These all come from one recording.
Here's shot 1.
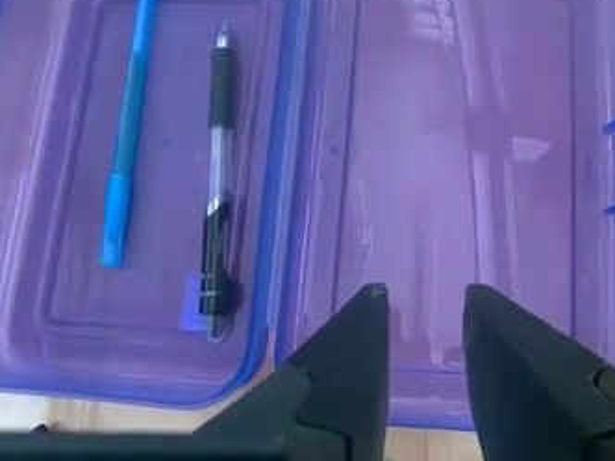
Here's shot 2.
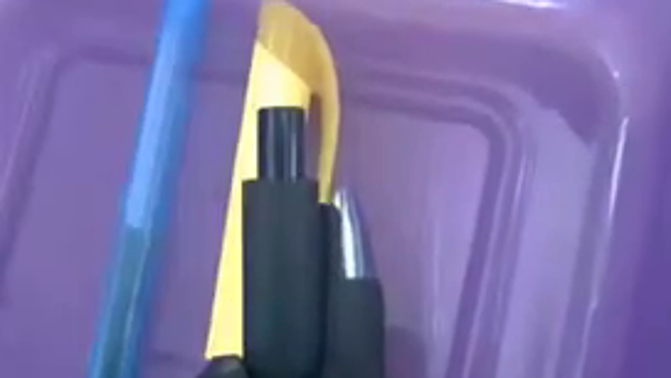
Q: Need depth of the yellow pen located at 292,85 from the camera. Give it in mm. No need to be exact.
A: About 126 mm.
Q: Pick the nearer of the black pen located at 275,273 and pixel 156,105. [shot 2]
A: The black pen located at 275,273, it seems.
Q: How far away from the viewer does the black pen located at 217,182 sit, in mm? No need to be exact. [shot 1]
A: Approximately 272 mm.
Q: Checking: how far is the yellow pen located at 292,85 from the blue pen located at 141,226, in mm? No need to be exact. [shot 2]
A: About 36 mm.
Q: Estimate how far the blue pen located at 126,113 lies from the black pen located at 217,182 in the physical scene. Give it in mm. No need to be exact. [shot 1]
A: Around 58 mm.
